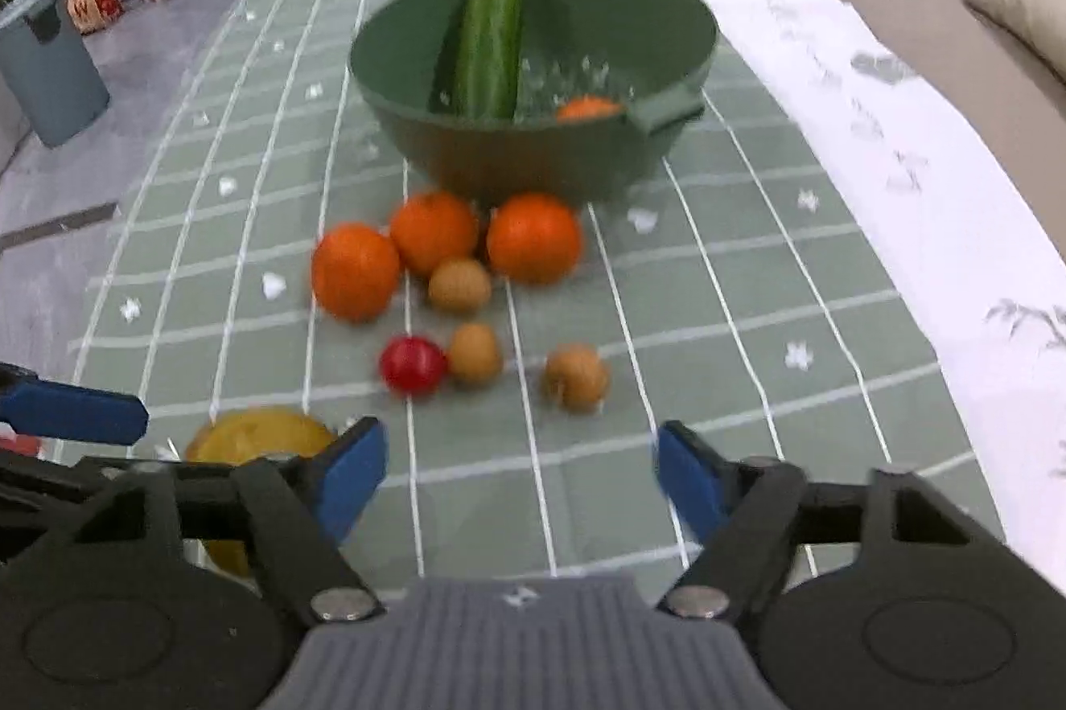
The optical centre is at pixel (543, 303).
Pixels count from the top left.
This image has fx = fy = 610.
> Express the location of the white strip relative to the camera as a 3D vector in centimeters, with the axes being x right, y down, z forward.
(22.5, -1.5, 27.5)
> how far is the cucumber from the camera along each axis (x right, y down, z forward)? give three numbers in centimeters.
(-2.0, -13.7, 32.0)
